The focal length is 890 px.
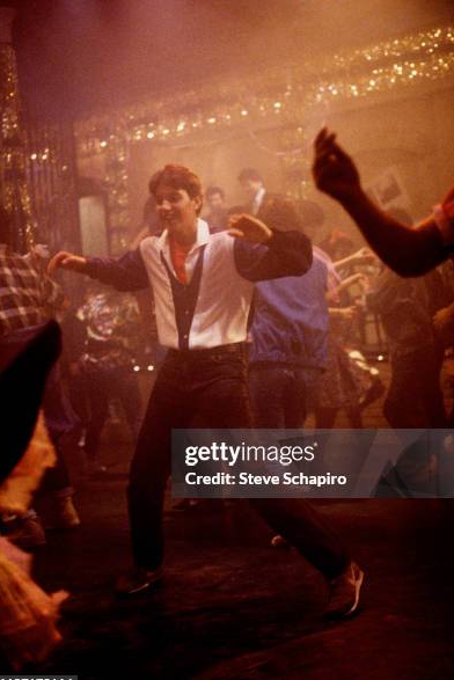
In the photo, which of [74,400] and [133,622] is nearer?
[133,622]

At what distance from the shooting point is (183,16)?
1111 cm

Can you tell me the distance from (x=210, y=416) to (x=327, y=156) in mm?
2155

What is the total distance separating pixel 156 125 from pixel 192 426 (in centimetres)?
642

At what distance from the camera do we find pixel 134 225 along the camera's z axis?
12.4m

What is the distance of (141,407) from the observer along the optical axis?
28.4ft

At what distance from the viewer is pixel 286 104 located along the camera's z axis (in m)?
11.4

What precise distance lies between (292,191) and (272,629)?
8.42 meters

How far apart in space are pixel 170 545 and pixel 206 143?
785cm

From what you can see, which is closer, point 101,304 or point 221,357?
point 221,357

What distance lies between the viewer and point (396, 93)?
11.1m

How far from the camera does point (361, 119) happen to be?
37.8ft

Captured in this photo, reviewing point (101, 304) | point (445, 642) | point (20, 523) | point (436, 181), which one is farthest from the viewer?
point (436, 181)

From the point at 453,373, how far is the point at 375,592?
2944mm

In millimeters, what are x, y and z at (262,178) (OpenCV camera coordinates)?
(470, -2143, 11920)

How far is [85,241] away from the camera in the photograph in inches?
496

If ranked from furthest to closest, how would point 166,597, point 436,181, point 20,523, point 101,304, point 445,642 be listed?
point 436,181 > point 101,304 > point 20,523 > point 166,597 > point 445,642

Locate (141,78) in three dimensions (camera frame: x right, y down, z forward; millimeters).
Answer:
(-1169, -3594, 12301)

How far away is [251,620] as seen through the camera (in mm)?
3866

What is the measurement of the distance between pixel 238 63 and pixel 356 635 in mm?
9403

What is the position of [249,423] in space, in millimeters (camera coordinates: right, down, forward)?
(107, 395, 4236)

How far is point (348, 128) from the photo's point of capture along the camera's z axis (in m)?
11.6
